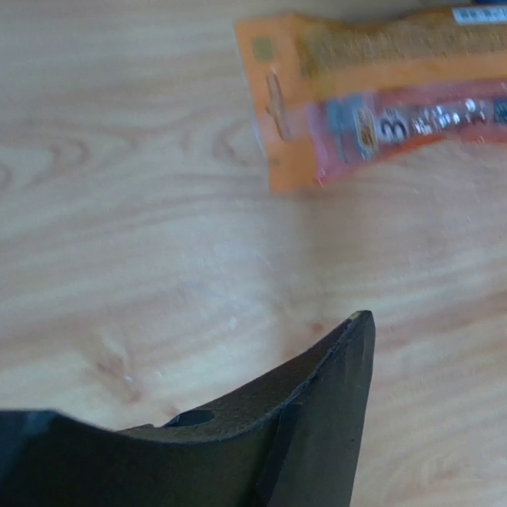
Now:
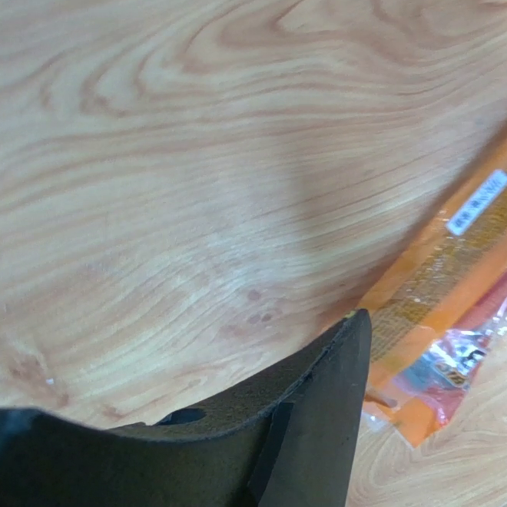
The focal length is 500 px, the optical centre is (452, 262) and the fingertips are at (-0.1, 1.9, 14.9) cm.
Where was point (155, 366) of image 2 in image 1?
[220, 376]
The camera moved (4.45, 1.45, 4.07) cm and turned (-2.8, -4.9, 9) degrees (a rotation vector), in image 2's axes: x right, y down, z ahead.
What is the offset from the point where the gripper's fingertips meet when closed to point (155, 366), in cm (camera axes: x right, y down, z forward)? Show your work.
Match in image 1: (220, 376)
Lens distortion: small
Corrected for the turn = (220, 376) rotated by (2.8, 4.9, -9) degrees = (290, 377)
Parallax in x = 290 - 155 = 135 px
Pixels from centre = 290 - 452 = -162 px
Depth = (focal length · move right - pixels from centre · move ahead) / parallax = (500 · 4.45 - (-162) · 4.07) / 135 = (2225 - (-659.34)) / 135 = 2884.34 / 135 = 21.4 cm
Right of the camera ≈ -12.9 cm
Down from the camera ≈ 4.5 cm
From the fingertips = (right, down, depth) - fingertips = (-12.9, 4.5, 21.4) - (-0.1, 1.9, 14.9) = (-12.8, 2.6, 6.5) cm
Would the fingertips close on that exact spot? no
